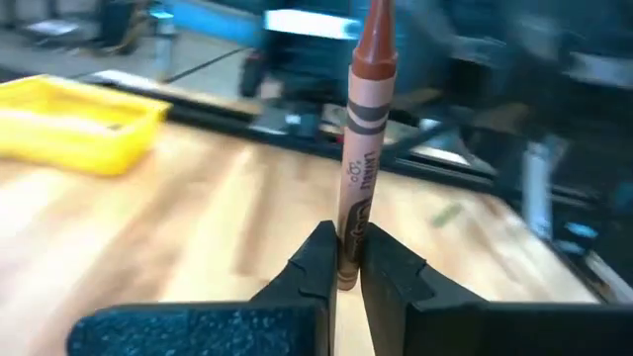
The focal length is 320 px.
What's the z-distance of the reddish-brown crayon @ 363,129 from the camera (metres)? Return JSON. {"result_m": 0.072}
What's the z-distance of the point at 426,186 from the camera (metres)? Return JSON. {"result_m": 0.519}
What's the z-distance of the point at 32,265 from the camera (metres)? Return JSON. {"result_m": 0.228}
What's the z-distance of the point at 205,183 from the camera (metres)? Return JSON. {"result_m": 0.371}
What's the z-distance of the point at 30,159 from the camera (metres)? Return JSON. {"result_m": 0.327}
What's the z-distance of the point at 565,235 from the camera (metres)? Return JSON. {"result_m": 0.586}
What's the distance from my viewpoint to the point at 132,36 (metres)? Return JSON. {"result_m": 3.531}
